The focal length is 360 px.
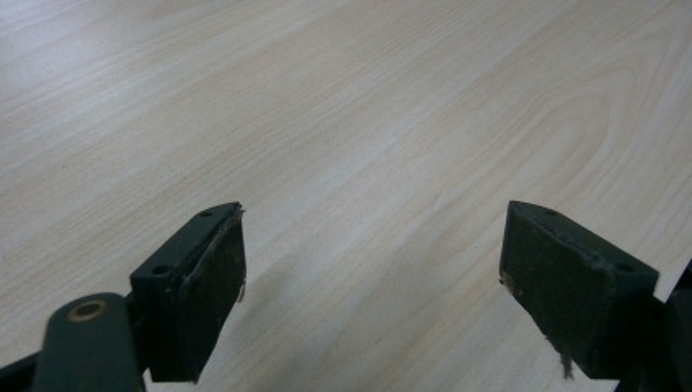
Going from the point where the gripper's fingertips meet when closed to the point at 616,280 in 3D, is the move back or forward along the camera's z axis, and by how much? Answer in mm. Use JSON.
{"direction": "back", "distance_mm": 54}

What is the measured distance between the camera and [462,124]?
0.518 feet

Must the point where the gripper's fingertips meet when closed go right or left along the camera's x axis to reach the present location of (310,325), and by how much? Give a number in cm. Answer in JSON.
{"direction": "left", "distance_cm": 2.1}

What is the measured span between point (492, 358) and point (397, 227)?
0.173ft

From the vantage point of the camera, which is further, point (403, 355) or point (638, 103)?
point (638, 103)

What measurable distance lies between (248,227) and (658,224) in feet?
0.527

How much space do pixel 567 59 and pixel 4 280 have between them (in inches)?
10.10

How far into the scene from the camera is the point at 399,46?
0.179 metres

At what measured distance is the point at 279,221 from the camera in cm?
13.0

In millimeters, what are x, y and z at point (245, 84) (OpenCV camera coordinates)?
(-46, -51, 160)

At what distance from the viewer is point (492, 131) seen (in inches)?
6.19

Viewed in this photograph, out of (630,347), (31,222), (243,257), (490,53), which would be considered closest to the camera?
(630,347)

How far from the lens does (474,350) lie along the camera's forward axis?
11.4 centimetres

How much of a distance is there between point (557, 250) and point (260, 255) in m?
0.090

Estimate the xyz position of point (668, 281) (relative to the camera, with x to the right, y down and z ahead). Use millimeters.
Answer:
(115, 31, 126)

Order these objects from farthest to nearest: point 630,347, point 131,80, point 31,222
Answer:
point 131,80 → point 31,222 → point 630,347

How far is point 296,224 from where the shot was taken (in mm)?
130

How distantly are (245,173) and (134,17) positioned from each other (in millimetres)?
112

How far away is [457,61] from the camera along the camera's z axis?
177mm

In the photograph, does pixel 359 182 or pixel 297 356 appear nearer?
pixel 297 356

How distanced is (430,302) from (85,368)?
0.320ft

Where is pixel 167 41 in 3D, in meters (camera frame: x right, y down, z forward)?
(-0.086, -0.075, 0.170)

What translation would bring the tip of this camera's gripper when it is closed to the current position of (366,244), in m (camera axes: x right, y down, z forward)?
(-0.002, 0.010, 0.015)

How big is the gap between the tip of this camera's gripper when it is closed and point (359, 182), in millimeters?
30

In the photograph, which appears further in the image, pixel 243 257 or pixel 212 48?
pixel 212 48

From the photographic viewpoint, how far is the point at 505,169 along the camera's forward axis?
148 mm

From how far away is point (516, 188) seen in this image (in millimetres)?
144
